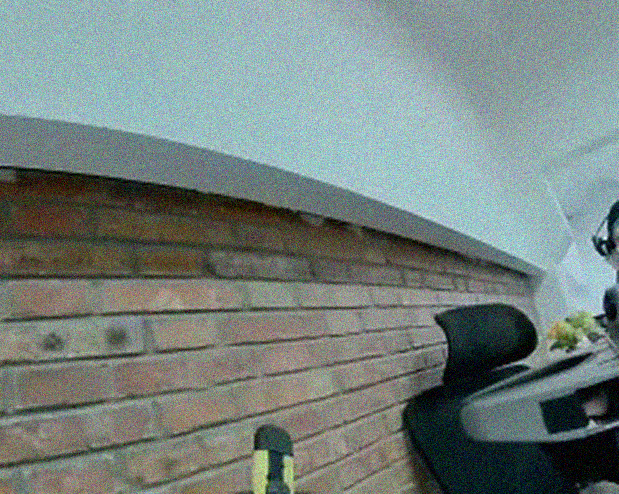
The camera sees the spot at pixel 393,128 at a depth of 0.85 m.
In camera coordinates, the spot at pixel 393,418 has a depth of 0.71 m.
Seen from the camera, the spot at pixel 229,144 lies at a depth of 0.50 m.
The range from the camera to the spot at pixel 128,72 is 0.43 m.
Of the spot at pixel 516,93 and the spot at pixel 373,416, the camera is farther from the spot at pixel 516,93.
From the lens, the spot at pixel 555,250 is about 1.72 m away.
